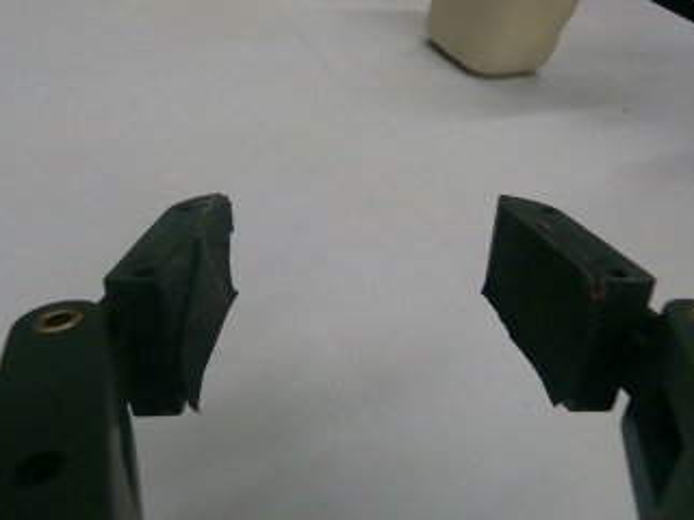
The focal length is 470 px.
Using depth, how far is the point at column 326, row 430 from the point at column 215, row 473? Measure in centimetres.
3.4 centimetres

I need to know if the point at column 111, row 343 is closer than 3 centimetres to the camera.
nope

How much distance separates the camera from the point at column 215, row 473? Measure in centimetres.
12.8 centimetres

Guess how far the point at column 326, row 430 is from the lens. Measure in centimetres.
14.3 centimetres

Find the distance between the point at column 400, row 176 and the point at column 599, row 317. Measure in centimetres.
17.2 centimetres

